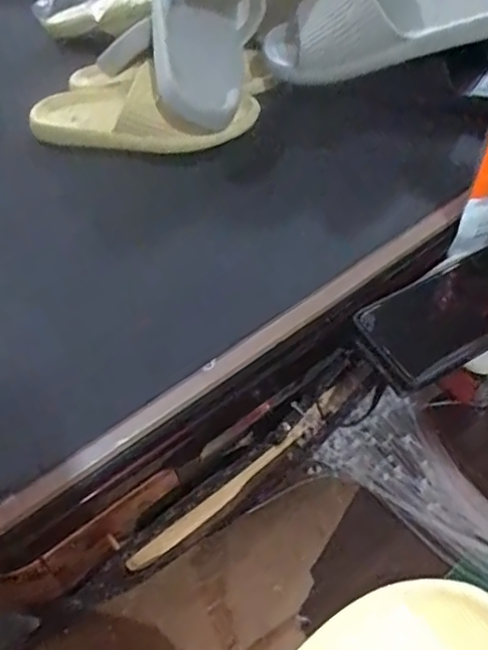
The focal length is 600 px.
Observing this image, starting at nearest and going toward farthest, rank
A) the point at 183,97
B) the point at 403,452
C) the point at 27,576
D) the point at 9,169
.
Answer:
1. the point at 27,576
2. the point at 403,452
3. the point at 183,97
4. the point at 9,169

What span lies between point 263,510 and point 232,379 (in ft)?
0.343

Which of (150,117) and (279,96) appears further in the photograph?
(279,96)

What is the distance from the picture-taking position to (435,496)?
0.438 metres

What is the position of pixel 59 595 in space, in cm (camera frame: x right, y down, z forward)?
(-12.8, 18.8, 42.3)

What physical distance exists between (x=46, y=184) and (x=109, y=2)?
0.316 metres

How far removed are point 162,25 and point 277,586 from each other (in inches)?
20.55

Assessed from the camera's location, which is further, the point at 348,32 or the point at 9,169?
the point at 9,169

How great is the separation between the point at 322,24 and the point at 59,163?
318 millimetres

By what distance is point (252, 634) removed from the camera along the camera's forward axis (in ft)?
1.305

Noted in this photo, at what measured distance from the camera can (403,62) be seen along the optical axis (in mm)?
597

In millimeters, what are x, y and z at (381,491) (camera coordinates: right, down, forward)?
(103, 124, 447)

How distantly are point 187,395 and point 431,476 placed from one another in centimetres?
19.4

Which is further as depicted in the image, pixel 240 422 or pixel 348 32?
pixel 348 32

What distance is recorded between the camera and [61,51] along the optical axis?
89.5cm

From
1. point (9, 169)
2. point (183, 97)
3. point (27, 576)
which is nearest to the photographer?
point (27, 576)

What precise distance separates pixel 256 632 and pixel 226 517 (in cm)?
8.1

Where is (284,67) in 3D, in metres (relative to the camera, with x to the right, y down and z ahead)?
(0.043, -0.274, 0.627)

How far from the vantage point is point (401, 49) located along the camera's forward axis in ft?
1.921

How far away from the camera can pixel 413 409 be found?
0.498m

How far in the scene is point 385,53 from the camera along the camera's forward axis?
23.25 inches

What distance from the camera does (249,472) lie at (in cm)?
46.9

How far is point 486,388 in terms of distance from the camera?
49.5 centimetres
